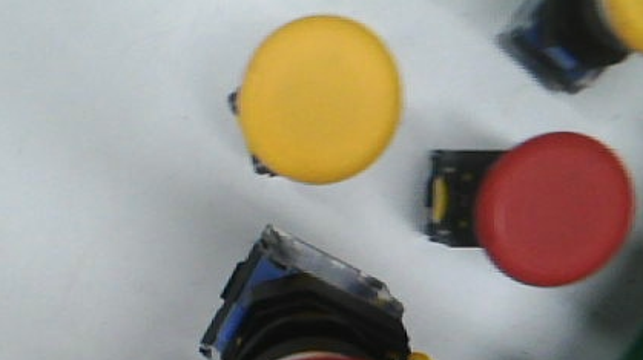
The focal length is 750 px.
the yellow button at x=321, y=88 est. width - 4 centimetres
depth to the yellow button at x=321, y=88 - 17 centimetres
